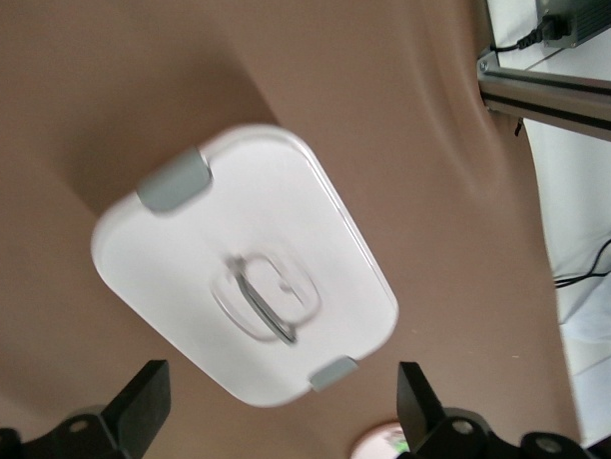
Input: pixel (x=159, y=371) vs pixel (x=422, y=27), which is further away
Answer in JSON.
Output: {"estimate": "pixel (x=422, y=27)"}
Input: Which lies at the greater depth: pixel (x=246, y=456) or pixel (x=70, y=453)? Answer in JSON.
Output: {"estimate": "pixel (x=246, y=456)"}
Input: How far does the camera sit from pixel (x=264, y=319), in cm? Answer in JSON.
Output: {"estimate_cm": 42.9}
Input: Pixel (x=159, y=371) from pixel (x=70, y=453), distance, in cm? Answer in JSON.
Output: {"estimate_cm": 4.7}
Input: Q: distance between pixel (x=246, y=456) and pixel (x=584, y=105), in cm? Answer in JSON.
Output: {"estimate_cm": 78.9}
